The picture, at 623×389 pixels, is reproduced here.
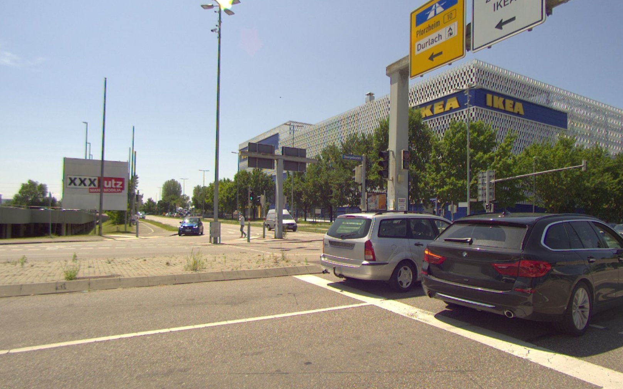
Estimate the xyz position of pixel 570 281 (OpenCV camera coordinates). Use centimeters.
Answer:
(326, 105, 481)

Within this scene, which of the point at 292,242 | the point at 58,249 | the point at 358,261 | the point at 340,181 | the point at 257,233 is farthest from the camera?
the point at 340,181

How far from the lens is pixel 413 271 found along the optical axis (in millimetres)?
5199

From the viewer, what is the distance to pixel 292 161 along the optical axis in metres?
29.5

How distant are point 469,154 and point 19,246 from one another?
50.8 meters

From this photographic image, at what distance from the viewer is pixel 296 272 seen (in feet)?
28.6

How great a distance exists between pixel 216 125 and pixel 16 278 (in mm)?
17684

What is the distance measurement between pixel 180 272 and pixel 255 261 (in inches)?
82.6

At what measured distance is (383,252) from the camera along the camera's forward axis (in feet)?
22.3

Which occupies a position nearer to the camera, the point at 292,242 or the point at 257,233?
the point at 292,242

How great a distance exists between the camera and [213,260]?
374 inches

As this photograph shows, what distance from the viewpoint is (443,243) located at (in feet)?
16.1

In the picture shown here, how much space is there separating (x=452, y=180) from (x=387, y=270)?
47095 millimetres

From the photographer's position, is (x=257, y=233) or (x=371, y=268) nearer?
(x=371, y=268)

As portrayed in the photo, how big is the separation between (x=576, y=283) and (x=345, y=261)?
11.0 ft

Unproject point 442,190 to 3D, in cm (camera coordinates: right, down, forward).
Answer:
(1752, -44, 5140)

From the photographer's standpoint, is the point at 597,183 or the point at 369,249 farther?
the point at 597,183

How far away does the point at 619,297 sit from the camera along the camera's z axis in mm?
5862

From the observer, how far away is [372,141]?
6715cm

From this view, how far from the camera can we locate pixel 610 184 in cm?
5735

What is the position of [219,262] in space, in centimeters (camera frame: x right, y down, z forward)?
(-221, 157, 903)

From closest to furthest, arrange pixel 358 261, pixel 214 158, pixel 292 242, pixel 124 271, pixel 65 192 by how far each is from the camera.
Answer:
pixel 358 261
pixel 124 271
pixel 292 242
pixel 214 158
pixel 65 192

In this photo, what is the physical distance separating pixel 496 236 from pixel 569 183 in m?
55.5
